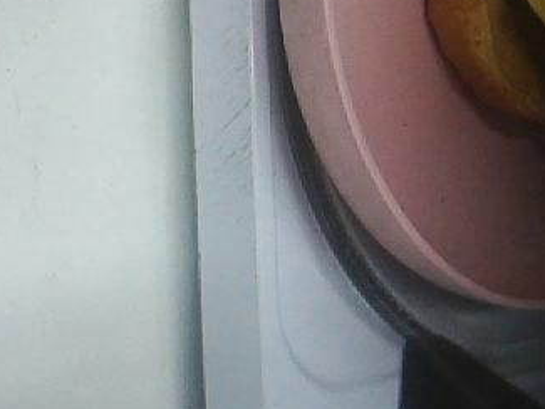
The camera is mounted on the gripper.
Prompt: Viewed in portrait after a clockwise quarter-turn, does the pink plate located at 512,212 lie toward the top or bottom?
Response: bottom

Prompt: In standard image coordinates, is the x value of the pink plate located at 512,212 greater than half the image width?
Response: yes

